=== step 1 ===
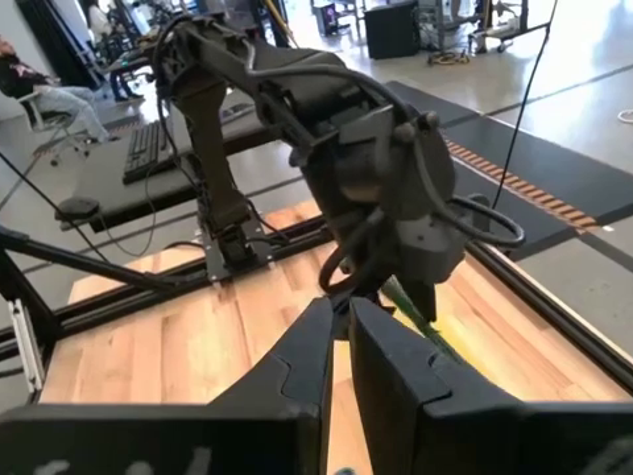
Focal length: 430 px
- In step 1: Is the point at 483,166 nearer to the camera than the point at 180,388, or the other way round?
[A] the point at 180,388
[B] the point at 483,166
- [A] the point at 180,388
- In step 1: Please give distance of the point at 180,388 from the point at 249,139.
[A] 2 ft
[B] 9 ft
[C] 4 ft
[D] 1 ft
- [A] 2 ft
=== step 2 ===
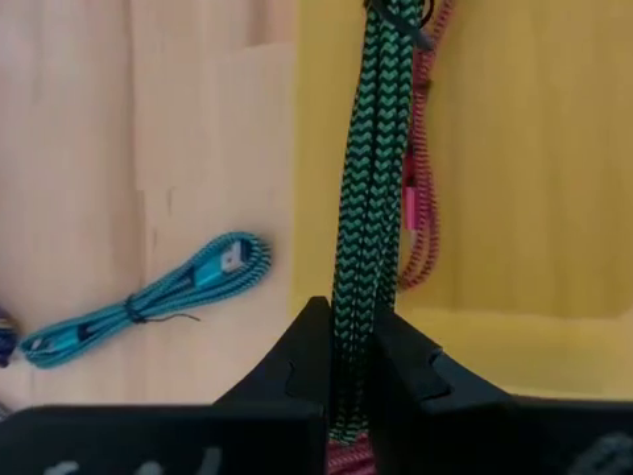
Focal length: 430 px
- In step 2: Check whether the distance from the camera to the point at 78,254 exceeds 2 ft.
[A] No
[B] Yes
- [A] No
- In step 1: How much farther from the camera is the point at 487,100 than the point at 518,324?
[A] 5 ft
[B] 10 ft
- [B] 10 ft
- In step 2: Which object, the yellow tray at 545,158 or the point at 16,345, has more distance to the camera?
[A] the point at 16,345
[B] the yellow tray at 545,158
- [A] the point at 16,345
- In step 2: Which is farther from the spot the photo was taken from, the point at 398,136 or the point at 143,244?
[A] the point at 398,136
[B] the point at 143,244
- [B] the point at 143,244
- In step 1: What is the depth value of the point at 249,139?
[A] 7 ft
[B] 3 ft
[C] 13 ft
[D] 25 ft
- [B] 3 ft
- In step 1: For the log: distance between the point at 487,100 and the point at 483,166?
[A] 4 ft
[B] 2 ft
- [A] 4 ft
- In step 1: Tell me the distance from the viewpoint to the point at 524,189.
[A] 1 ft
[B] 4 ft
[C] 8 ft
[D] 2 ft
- [C] 8 ft
